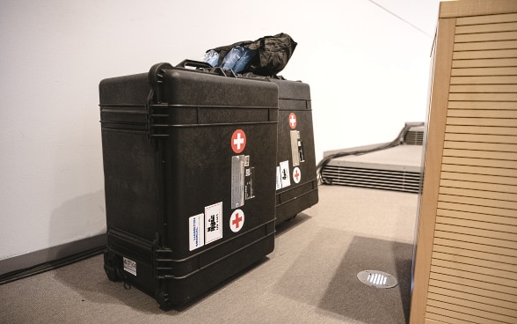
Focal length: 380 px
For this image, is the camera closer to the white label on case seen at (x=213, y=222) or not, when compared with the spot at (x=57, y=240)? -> yes
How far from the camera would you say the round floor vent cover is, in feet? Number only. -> 5.1
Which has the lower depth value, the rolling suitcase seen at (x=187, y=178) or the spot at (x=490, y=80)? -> spot at (x=490, y=80)
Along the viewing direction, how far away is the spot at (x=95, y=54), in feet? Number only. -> 5.5
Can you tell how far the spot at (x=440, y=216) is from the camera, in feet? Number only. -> 3.6
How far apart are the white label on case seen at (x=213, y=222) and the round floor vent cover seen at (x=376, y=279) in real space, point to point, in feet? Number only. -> 2.4
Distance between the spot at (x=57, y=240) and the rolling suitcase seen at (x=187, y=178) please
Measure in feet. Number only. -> 2.7
